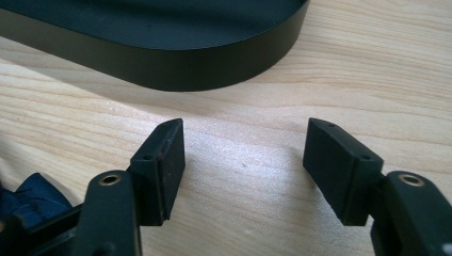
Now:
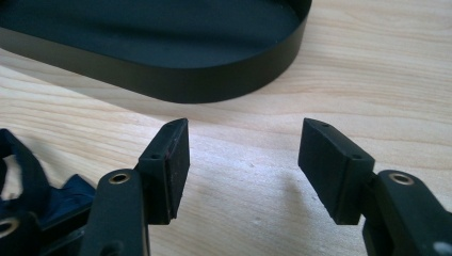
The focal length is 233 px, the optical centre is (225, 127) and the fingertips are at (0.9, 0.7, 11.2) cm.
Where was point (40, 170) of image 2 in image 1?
out of view
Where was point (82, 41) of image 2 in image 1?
[49, 12]
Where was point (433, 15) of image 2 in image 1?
[443, 1]
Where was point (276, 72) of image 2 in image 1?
[275, 57]
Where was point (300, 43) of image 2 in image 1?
[301, 25]
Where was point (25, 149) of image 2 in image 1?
out of view
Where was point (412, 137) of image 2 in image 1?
[419, 136]
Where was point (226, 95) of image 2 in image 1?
[217, 83]
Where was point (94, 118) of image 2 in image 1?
[61, 106]
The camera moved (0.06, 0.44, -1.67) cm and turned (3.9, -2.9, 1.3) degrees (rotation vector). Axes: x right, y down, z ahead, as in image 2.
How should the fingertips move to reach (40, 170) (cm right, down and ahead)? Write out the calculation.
Same point in image 1: out of view, so can't triangulate
Depth by eye ≈ 12.1 cm
Right of the camera ≈ -9.8 cm
Down from the camera ≈ 2.3 cm
From the fingertips = (right, down, depth) - fingertips = (-9.8, 2.3, 12.1) - (0.9, 0.7, 11.2) = (-10.7, 1.6, 0.9) cm
Is that point where the fingertips would close? no
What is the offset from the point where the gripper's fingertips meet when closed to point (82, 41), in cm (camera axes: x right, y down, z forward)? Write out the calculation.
Same point in image 1: (49, 12)
Lens distortion: small
Without the rotation = (49, 12) rotated by (-3.9, 2.9, -1.3) degrees = (69, 38)
Parallax in x = 69 - 82 = -13 px
Pixels from centre = 69 - 225 = -156 px
Depth = (focal length · move right - pixels from centre · move ahead) / parallax = (233 · 0.06 - (-156) · (-1.67)) / (-13) = (13.98 - 260.52) / (-13) = -246.54 / (-13) = 19.0 cm
Right of the camera ≈ -11.8 cm
Down from the camera ≈ -7.2 cm
From the fingertips = (right, down, depth) - fingertips = (-11.8, -7.2, 19.0) - (0.9, 0.7, 11.2) = (-12.7, -7.9, 7.8) cm
Is that point where the fingertips would close? no
